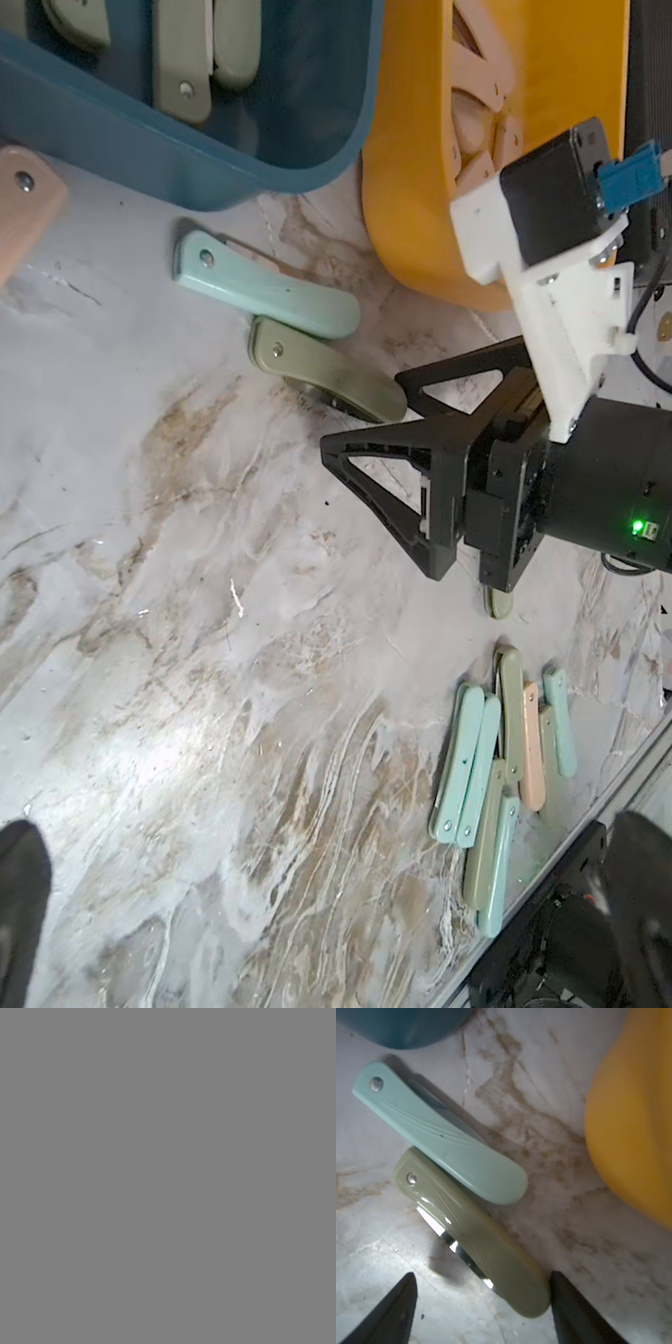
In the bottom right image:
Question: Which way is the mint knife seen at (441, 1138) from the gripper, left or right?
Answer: Left.

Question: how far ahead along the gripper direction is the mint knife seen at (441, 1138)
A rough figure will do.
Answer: Approx. 25 millimeters.

